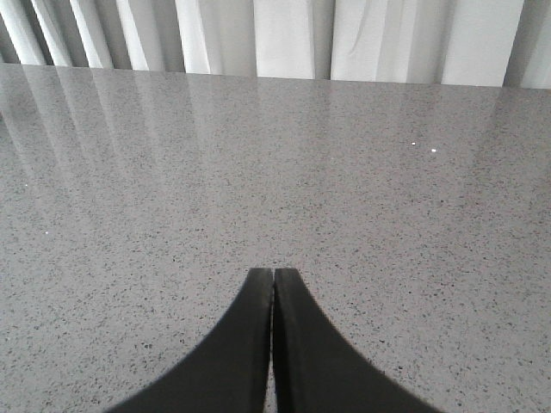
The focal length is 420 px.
[request] Would you say pixel x=51, y=227 lies more than 10 inches from where the camera is? Write 1 for yes and 0 for no.
[reply] 1
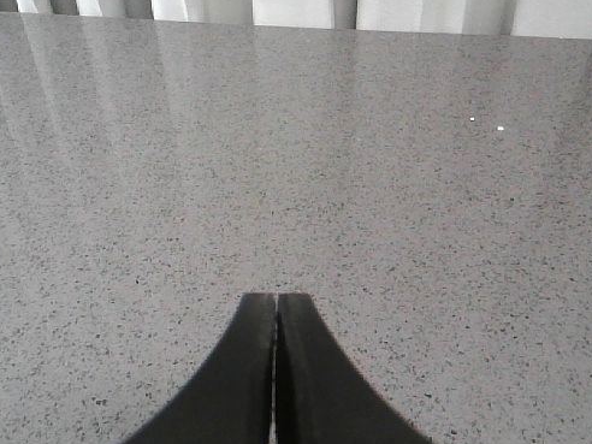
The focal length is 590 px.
[request] Would you say pixel x=244, y=433 lies more than 2 inches from where the camera is? Write 1 for yes and 0 for no.
[reply] 1
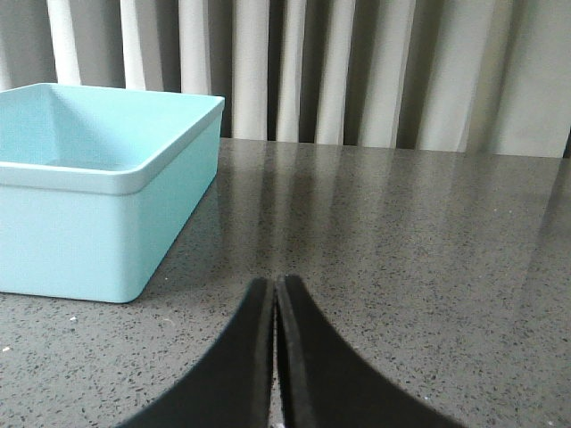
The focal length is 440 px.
[request] Would you say pixel x=251, y=87 lies more than 70 inches from where the camera is? Write 1 for yes and 0 for no.
[reply] 0
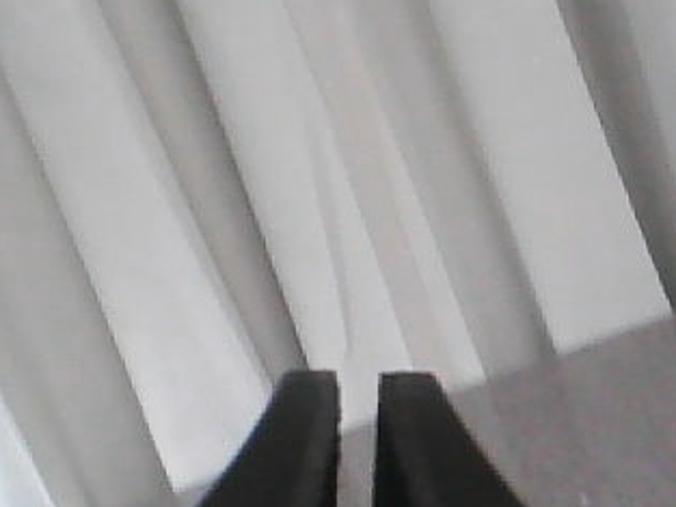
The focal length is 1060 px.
[request] Would you say pixel x=22, y=378 lies more than 60 inches from where the camera is? Write 1 for yes and 0 for no.
[reply] 0
